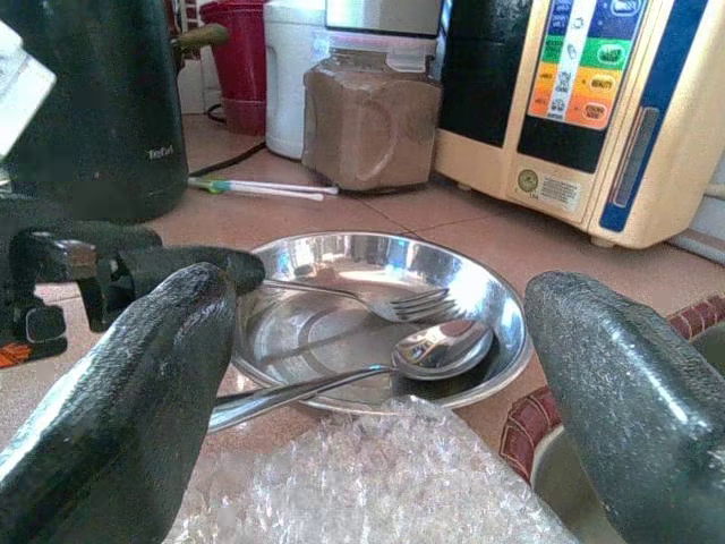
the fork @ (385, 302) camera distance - 10.9 inches.
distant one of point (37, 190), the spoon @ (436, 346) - Point (37, 190).
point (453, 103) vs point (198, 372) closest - Point (198, 372).
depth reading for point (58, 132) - 12.2 inches.
